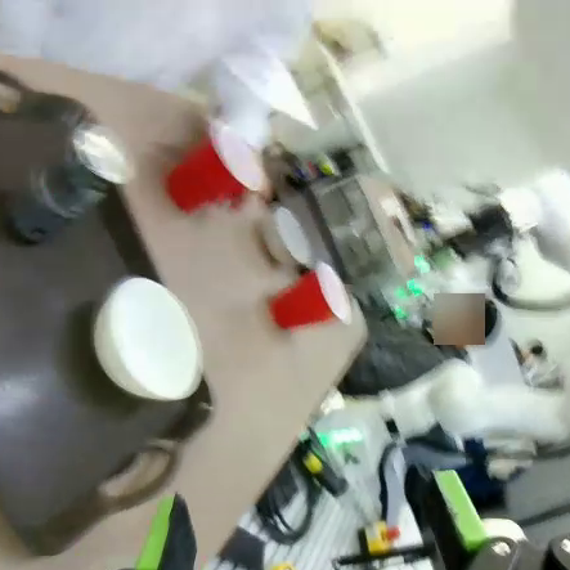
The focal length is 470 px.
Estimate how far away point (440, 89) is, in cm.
386.5
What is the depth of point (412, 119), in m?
4.173
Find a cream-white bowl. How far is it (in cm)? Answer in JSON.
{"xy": [146, 340], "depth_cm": 39.6}
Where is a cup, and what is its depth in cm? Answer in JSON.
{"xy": [318, 299], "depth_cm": 73.2}
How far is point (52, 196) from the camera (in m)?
0.327
